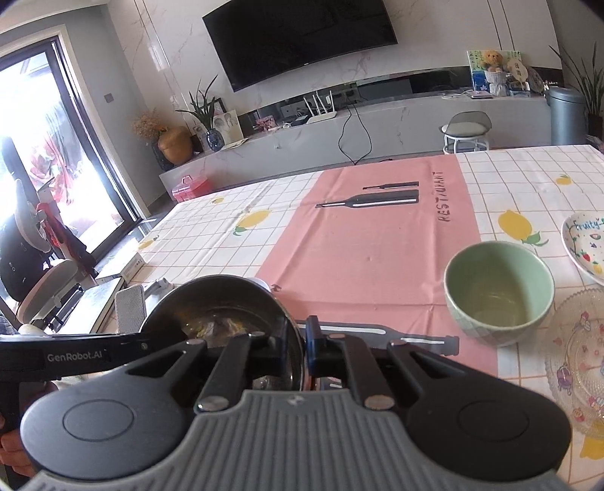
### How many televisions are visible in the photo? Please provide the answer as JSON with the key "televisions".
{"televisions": 1}

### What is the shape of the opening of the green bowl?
The opening of the green bowl is round.

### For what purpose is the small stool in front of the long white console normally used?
It is normally used for sitting.

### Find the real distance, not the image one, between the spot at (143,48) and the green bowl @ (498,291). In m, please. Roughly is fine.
Approximately 3.0 m.

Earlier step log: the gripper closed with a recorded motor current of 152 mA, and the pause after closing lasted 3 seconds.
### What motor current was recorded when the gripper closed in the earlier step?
152 mA

